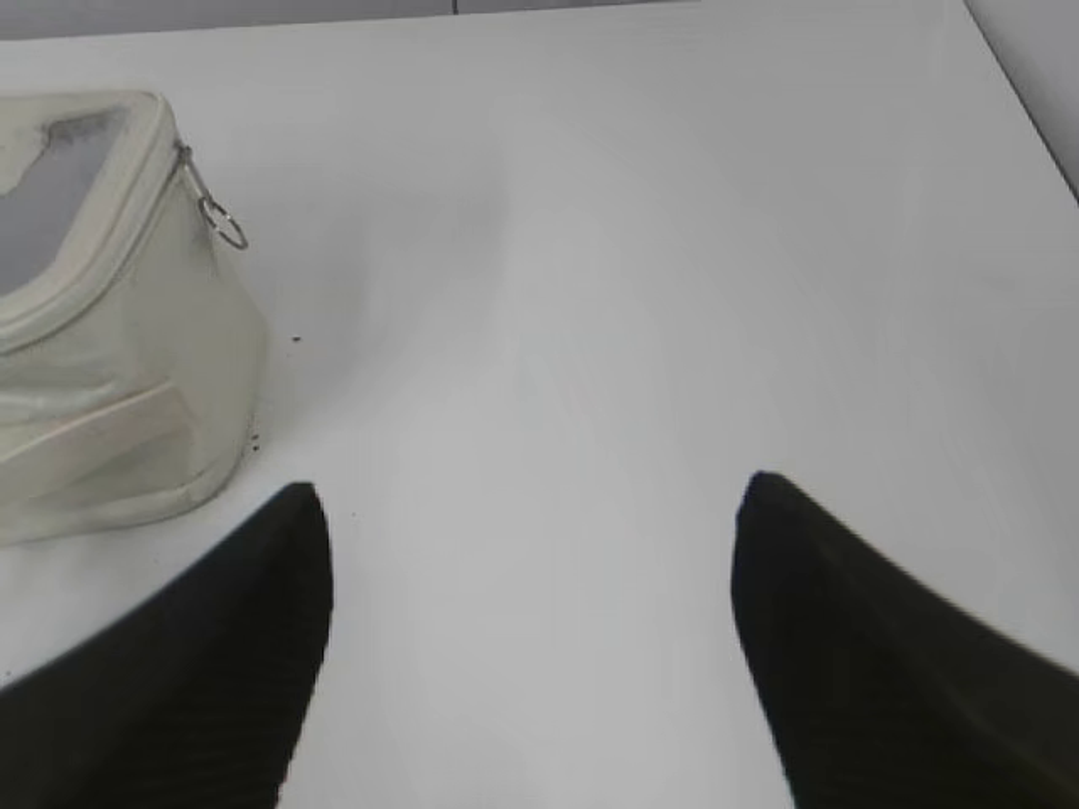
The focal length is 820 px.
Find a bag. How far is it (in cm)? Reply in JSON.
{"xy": [110, 369], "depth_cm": 31.5}
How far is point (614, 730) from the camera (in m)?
0.319
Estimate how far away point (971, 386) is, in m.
0.399
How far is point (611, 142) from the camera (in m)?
0.522
